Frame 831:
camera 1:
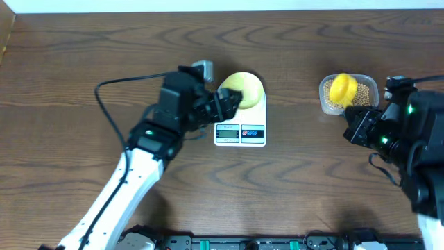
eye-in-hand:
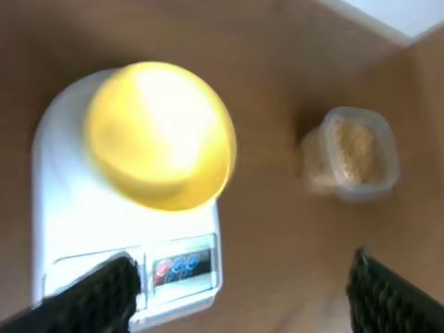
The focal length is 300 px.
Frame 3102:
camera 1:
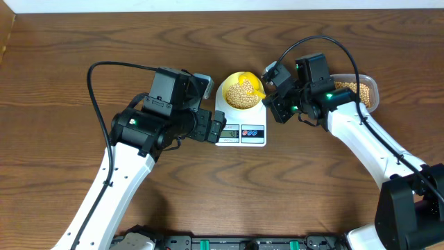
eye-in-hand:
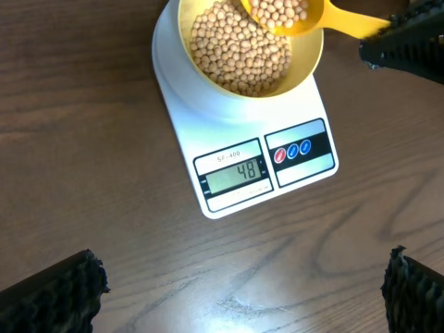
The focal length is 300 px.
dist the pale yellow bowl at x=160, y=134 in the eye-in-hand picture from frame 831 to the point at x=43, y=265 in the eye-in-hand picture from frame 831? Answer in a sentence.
Going straight from the pale yellow bowl at x=160, y=134 in the eye-in-hand picture from frame 831 to the point at x=43, y=265 in the eye-in-hand picture from frame 831 covers 13.4cm.
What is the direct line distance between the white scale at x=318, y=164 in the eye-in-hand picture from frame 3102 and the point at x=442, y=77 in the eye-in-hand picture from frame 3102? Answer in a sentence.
The distance separating the white scale at x=318, y=164 in the eye-in-hand picture from frame 3102 and the point at x=442, y=77 in the eye-in-hand picture from frame 3102 is roughly 14.4cm.
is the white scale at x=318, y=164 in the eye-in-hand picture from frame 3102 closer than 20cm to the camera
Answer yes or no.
No.
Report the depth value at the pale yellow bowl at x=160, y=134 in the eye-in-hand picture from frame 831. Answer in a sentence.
Seen from the camera, the pale yellow bowl at x=160, y=134 in the eye-in-hand picture from frame 831 lies at a depth of 27.7cm.
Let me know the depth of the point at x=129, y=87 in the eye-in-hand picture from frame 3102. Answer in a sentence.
From where the picture was taken, the point at x=129, y=87 in the eye-in-hand picture from frame 3102 is about 29.9cm away.
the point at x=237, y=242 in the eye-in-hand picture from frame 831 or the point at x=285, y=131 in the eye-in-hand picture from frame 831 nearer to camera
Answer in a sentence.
Between the point at x=237, y=242 in the eye-in-hand picture from frame 831 and the point at x=285, y=131 in the eye-in-hand picture from frame 831, the one that comes first in depth is the point at x=237, y=242 in the eye-in-hand picture from frame 831.
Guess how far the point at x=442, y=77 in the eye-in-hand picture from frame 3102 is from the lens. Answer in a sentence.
The point at x=442, y=77 in the eye-in-hand picture from frame 3102 appears at a camera distance of 17.8cm.
